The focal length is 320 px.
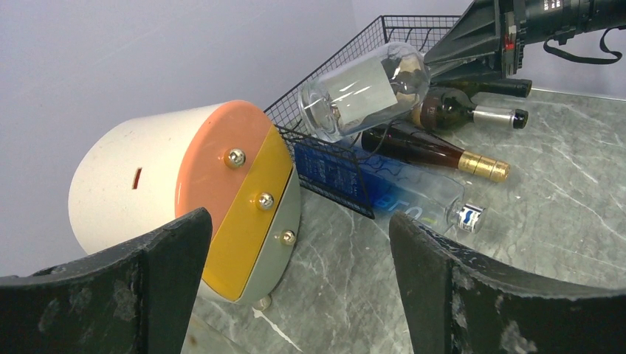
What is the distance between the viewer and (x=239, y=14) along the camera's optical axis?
0.59m

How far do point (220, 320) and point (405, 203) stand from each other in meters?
0.31

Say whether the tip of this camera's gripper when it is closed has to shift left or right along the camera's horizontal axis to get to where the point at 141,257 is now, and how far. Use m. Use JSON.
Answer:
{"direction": "left", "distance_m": 0.042}

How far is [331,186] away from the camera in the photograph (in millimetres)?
525

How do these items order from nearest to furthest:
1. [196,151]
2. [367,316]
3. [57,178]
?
[196,151], [367,316], [57,178]

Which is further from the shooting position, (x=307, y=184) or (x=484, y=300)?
(x=307, y=184)

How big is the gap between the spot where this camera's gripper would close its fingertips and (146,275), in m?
0.07

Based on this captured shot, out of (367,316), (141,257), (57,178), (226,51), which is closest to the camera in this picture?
(141,257)

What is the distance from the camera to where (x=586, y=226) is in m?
0.39

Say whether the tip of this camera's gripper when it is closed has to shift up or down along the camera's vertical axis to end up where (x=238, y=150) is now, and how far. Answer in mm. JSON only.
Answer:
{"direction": "up", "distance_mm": 48}

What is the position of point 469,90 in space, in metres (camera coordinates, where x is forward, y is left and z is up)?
(0.567, -0.283, 0.159)

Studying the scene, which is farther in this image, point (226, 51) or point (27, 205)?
point (226, 51)

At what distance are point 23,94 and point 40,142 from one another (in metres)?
0.07

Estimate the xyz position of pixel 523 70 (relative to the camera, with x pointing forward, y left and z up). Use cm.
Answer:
(62.4, -41.7, 21.5)

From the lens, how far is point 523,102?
56.7 cm

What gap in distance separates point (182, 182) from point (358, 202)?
27.9 centimetres

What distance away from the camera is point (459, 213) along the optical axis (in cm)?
38.7

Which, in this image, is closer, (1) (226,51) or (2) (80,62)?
(2) (80,62)

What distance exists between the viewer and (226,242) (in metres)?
0.34

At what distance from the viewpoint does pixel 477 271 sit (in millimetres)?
78

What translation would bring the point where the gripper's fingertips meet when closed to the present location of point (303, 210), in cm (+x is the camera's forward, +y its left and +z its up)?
(39.8, 1.0, -3.7)

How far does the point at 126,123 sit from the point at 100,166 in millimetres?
80

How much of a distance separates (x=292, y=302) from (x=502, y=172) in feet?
1.10

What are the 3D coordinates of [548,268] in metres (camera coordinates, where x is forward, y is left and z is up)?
(0.370, -0.278, -0.106)

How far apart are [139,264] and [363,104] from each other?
31.6cm

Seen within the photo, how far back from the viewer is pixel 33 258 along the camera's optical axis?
48.3 centimetres

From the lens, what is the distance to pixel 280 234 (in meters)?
0.44
